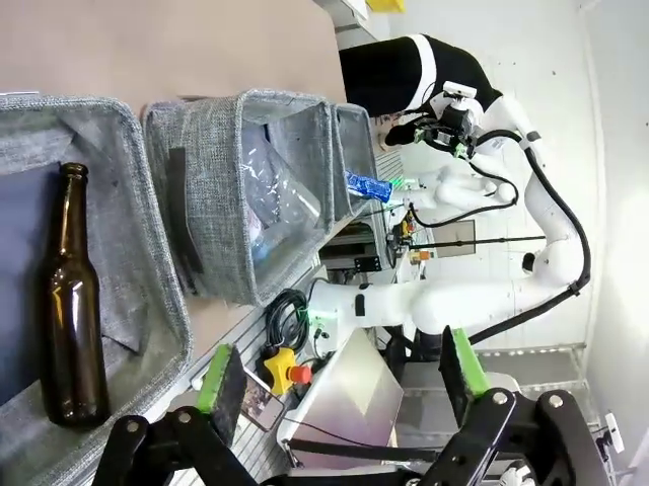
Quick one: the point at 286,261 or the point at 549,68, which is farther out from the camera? The point at 549,68
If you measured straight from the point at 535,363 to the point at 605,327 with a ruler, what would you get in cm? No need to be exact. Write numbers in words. Ninety-eight centimetres
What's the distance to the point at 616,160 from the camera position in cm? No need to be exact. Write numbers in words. Two hundred thirty-four centimetres
